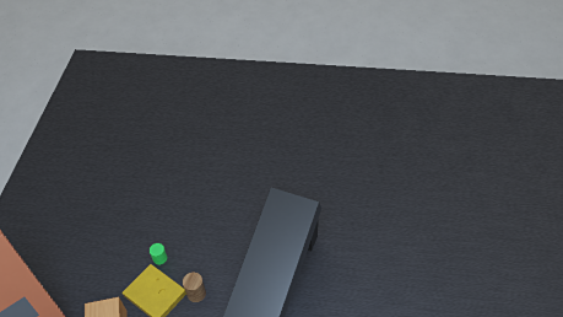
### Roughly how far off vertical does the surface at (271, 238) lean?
69 deg

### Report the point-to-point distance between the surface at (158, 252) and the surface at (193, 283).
9.2 centimeters

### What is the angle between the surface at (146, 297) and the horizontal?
0 deg

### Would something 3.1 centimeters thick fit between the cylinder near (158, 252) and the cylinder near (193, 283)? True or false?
True

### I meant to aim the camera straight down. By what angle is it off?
39 deg

